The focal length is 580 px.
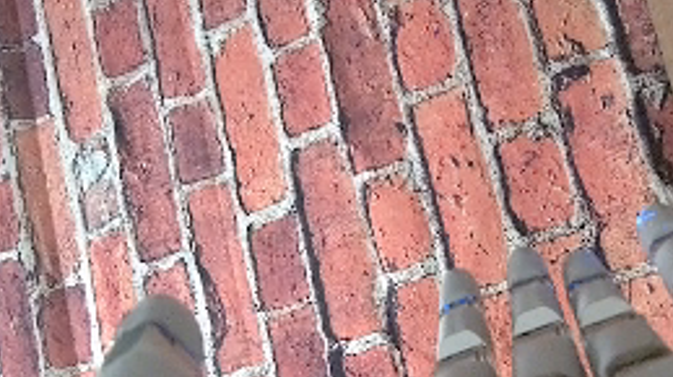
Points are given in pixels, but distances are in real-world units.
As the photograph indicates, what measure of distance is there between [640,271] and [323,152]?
0.32 m

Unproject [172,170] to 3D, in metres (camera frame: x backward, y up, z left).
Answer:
(-0.671, 0.015, 0.171)

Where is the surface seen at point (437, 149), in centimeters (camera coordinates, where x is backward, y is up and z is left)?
(-55.2, 3.3, -10.0)

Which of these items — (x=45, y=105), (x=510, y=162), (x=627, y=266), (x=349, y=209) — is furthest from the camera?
(x=45, y=105)

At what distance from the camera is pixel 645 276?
0.46 meters

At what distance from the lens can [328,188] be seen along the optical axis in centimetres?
59.0

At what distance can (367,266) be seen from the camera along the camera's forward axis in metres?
0.56

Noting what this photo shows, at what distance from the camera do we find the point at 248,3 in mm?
663

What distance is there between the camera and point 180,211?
65.9 centimetres

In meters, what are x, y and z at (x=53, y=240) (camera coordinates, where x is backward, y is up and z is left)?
(-0.725, -0.059, 0.317)

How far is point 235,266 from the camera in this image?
0.62m

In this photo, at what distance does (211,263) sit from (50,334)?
0.21m

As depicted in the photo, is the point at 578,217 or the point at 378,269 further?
the point at 378,269

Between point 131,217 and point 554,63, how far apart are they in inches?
18.66

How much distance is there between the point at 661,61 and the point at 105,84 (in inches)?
23.41

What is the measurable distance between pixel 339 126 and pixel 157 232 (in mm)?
232

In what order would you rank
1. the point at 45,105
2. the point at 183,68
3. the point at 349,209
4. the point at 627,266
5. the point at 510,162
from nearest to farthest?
the point at 627,266 < the point at 510,162 < the point at 349,209 < the point at 183,68 < the point at 45,105

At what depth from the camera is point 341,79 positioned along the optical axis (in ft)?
1.98

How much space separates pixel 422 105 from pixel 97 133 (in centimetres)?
38.3

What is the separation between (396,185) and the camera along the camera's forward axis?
56.2 cm

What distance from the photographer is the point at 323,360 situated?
1.850 feet

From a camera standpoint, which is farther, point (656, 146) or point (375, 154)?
point (375, 154)

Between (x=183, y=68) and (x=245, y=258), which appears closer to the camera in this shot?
(x=245, y=258)
